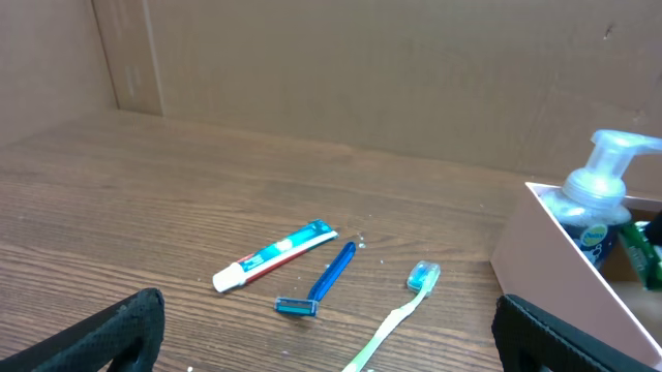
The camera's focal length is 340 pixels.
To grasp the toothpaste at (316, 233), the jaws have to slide left.
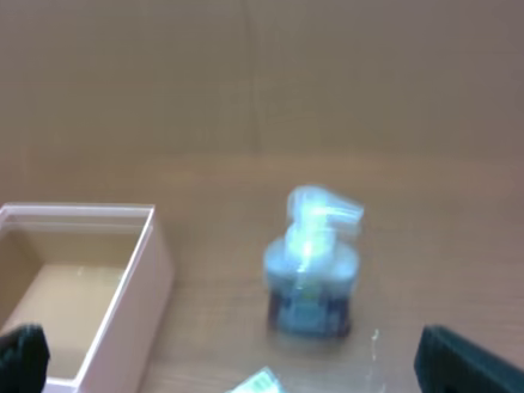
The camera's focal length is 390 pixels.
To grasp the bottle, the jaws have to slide right.
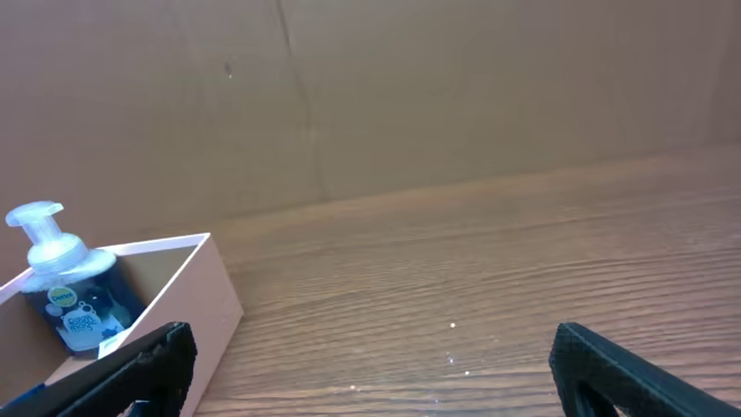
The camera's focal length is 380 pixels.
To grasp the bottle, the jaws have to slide left.
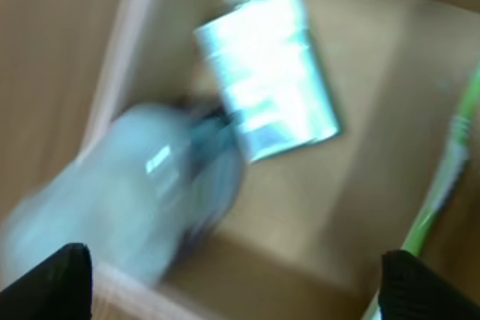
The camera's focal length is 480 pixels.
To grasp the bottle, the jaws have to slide left.
